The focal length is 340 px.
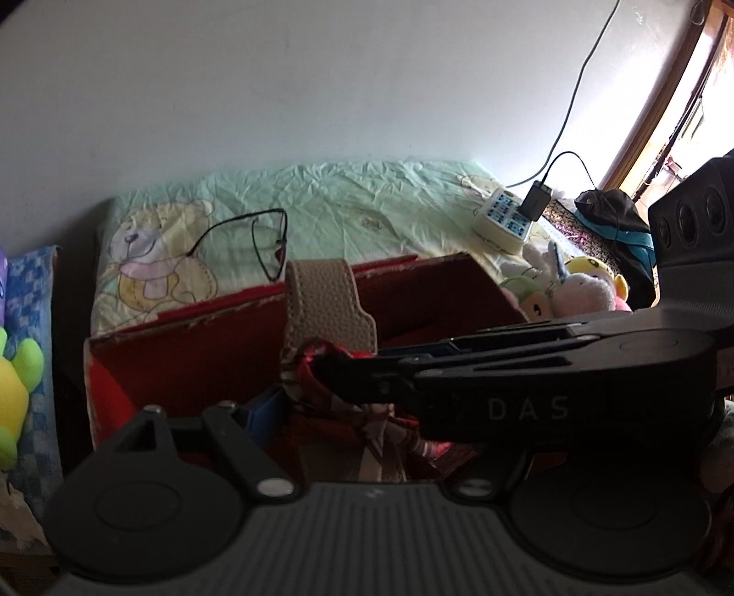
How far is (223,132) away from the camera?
1.463ft

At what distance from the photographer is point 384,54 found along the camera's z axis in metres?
0.462

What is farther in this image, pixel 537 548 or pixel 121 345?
pixel 121 345

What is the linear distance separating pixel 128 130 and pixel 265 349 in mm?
422

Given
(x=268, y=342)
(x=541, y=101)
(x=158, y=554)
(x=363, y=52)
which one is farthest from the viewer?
(x=541, y=101)

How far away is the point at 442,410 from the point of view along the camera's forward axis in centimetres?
8.7

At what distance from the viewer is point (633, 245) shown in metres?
0.981

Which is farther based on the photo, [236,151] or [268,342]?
[236,151]

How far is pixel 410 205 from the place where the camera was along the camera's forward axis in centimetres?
56.0

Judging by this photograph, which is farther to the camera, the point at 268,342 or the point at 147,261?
the point at 147,261

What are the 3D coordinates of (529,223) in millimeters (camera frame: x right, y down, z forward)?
(277, -149, 574)

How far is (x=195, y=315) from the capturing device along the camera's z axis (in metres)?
0.178

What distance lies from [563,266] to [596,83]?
33.15 inches

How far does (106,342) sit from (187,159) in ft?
1.369

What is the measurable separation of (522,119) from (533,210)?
35.0 centimetres

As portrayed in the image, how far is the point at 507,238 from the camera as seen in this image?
53.2 centimetres

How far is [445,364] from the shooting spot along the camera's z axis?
0.344ft

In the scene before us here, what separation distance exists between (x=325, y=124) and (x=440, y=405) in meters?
0.566

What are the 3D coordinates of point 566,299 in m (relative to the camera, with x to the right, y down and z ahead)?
(0.213, -0.006, 0.349)

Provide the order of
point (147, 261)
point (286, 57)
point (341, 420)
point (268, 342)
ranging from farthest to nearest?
1. point (286, 57)
2. point (147, 261)
3. point (268, 342)
4. point (341, 420)

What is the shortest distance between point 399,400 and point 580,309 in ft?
1.000

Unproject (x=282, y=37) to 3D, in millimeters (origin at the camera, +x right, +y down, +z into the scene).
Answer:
(-141, -389, 369)

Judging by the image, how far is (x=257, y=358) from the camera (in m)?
0.240
